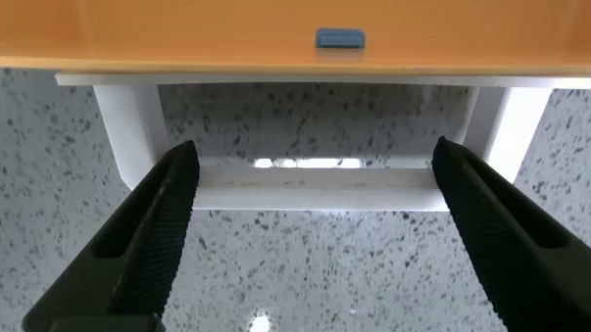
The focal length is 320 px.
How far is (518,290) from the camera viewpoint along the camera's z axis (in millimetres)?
75

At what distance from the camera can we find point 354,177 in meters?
0.121

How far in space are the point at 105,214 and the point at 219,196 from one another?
81 millimetres

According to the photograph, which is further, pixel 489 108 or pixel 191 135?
pixel 191 135

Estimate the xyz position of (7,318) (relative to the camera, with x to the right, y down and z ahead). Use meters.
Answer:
(-0.174, 0.092, 0.186)

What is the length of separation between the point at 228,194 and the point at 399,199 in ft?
0.209

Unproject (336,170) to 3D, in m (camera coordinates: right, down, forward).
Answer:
(0.016, 0.002, 0.123)

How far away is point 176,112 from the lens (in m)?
0.139

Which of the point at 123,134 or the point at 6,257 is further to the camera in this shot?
the point at 6,257

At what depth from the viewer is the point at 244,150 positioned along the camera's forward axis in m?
0.147

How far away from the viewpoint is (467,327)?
0.644ft

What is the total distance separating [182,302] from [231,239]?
0.181ft

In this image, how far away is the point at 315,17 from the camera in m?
0.118

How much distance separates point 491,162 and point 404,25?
0.058 metres

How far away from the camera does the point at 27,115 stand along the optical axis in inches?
5.44

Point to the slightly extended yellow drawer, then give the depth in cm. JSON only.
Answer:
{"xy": [275, 28], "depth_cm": 11.9}

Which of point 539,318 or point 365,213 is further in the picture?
point 365,213

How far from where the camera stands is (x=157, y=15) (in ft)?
0.388
